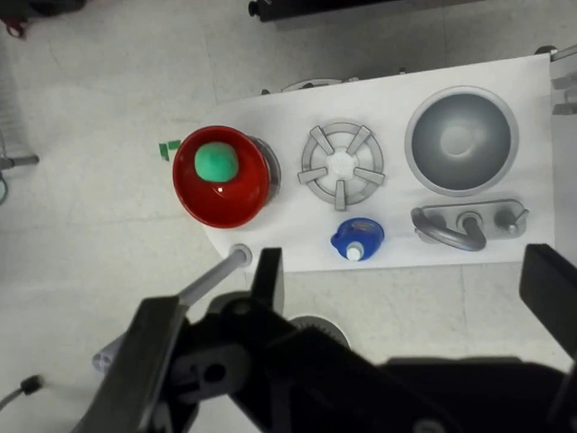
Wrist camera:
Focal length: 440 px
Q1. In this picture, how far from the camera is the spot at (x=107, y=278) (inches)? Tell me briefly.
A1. Maybe 56.0 in.

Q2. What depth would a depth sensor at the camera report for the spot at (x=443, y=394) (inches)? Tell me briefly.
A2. About 3.2 in.

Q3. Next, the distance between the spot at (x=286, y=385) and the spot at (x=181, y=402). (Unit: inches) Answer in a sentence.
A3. It comes to 1.3 in.

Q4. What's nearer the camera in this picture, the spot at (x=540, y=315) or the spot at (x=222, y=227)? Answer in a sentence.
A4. I'd say the spot at (x=540, y=315).

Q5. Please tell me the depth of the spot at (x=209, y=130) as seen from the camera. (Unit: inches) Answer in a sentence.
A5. The camera is 26.6 in from the spot at (x=209, y=130).

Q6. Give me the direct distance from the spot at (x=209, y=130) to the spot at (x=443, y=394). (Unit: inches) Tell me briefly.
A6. Roughly 24.9 in in a straight line.

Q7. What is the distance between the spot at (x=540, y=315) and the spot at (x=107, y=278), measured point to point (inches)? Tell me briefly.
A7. About 56.8 in.

